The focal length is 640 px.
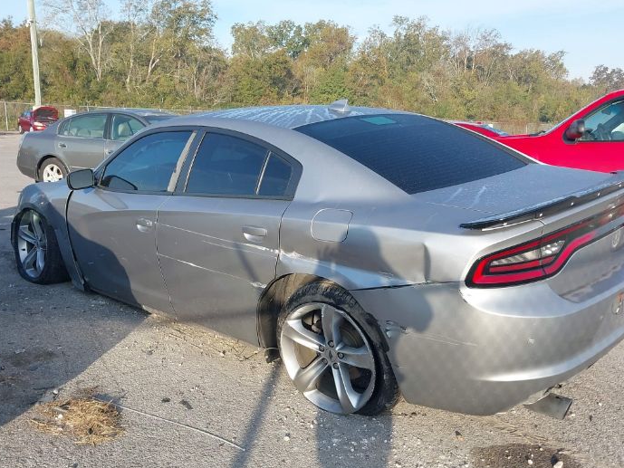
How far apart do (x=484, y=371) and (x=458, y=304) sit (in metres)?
0.32

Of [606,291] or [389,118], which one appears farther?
[389,118]

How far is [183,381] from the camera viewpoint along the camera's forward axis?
3780 millimetres

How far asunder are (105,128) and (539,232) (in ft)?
31.6

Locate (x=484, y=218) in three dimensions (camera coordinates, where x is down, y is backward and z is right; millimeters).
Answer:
(-66, -2726, 742)

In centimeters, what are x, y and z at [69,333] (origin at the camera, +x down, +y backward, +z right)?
(70, -450, -170)

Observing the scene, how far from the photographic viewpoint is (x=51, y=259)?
5.37 meters

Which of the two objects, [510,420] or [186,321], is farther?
[186,321]

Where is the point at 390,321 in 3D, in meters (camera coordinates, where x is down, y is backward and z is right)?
(0.40, -2.93, 0.36)

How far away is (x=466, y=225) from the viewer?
2669mm

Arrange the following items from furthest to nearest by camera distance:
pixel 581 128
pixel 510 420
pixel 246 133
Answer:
pixel 581 128 → pixel 246 133 → pixel 510 420

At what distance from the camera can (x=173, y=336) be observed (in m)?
4.48

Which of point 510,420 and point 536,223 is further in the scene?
point 510,420

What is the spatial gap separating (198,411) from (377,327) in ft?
3.67

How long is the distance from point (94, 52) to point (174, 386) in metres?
52.9

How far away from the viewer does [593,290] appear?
9.58 ft

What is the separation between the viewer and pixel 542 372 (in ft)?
8.92

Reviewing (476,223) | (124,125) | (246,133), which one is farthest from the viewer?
(124,125)

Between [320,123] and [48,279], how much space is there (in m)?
2.97

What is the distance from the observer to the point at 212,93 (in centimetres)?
4837

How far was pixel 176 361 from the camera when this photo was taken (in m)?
4.06

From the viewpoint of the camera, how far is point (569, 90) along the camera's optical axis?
2209 inches

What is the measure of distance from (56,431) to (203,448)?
78 centimetres
